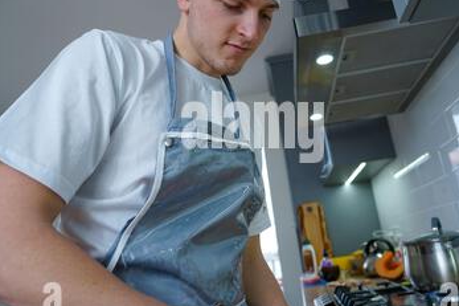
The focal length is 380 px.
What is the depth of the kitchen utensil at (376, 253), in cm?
177.0
